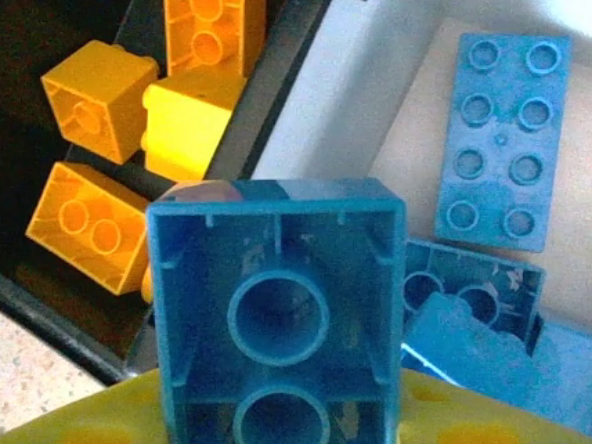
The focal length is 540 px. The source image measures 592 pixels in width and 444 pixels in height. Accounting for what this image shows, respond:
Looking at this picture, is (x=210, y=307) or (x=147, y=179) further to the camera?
(x=147, y=179)

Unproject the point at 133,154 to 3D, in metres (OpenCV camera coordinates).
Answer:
(-0.066, -0.028, 0.217)

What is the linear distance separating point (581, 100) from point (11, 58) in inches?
7.50

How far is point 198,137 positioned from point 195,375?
0.340 ft

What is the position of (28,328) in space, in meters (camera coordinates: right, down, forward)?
(-0.098, 0.039, 0.197)

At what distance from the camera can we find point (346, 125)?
135 millimetres

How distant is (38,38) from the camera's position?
7.31 inches

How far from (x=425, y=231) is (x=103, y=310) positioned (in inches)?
4.62

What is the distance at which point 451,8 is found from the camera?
0.570ft

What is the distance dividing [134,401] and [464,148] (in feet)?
0.40

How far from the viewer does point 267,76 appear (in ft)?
0.40

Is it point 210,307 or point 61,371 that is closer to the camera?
point 210,307

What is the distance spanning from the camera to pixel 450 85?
18.3cm

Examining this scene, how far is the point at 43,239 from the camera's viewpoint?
8.00 inches

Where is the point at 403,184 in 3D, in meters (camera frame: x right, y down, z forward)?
(0.037, -0.013, 0.188)

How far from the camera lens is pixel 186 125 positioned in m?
0.17

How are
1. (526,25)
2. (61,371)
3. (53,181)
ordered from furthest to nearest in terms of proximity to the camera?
(61,371) → (53,181) → (526,25)

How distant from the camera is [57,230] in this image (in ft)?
0.67

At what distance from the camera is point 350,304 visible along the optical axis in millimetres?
81

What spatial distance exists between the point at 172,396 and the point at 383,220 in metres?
0.04

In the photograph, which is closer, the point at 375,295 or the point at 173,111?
the point at 375,295

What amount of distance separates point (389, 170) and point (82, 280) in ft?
0.40

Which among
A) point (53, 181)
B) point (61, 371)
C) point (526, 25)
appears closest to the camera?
point (526, 25)
